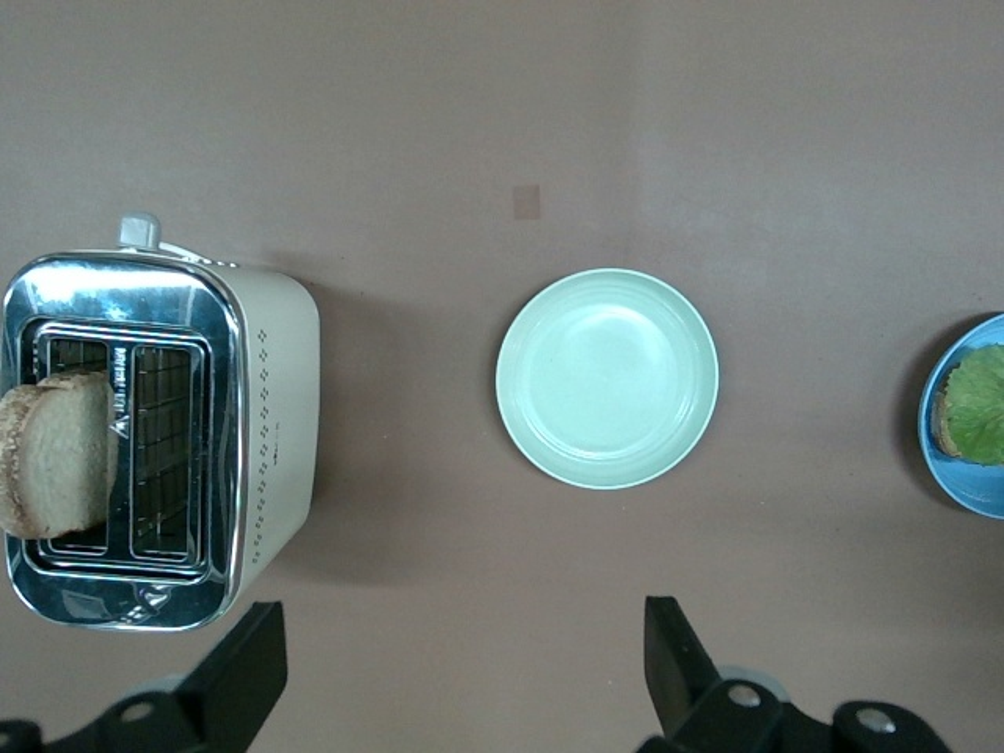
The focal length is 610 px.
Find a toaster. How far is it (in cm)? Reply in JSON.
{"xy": [207, 345], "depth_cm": 37.7}
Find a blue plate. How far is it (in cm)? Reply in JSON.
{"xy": [607, 360], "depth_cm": 55.8}
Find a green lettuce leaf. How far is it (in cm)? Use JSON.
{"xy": [974, 391], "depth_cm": 54.0}
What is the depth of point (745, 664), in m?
0.608
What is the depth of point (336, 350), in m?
0.561
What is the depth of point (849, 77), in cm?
53.5
